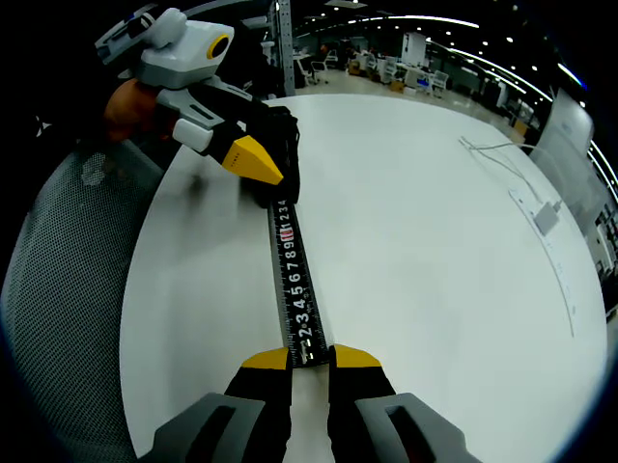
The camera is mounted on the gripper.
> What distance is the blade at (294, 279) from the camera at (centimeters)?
13.4 centimeters
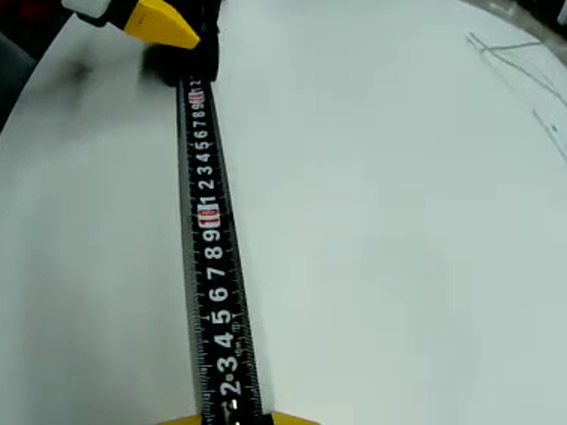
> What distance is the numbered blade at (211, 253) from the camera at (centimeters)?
13.3 centimeters
